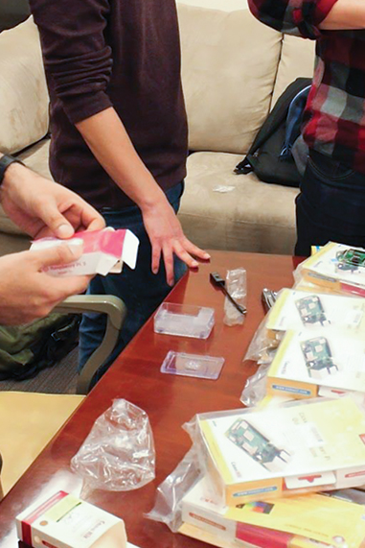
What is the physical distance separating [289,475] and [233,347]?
0.44 m

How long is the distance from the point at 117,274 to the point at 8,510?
89 centimetres

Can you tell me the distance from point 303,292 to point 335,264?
120 mm

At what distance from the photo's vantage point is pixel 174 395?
144 cm

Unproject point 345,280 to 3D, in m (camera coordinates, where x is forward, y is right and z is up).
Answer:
(1.60, 0.29, -0.01)

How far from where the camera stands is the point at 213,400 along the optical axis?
4.68 feet

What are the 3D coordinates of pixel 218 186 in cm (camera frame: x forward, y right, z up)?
(315, 13, 31)

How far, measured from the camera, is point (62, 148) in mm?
1966

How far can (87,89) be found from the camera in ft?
5.84

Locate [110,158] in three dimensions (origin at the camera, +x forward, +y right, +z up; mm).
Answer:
(1831, -148, 236)

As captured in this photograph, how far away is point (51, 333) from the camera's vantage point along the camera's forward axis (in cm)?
297

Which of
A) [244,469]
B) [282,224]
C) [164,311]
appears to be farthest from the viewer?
[282,224]

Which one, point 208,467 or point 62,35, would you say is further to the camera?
point 62,35

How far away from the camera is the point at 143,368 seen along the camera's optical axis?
1522 mm

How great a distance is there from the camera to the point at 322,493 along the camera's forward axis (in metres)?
1.18

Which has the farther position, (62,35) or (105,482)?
(62,35)

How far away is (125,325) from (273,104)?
62.7 inches

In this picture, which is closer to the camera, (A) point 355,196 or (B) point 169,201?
(A) point 355,196

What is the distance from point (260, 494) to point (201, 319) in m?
0.53

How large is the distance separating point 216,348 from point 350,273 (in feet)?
0.91

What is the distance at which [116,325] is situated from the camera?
6.14 ft

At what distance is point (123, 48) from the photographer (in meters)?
1.85

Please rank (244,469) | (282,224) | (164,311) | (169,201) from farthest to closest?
(282,224), (169,201), (164,311), (244,469)
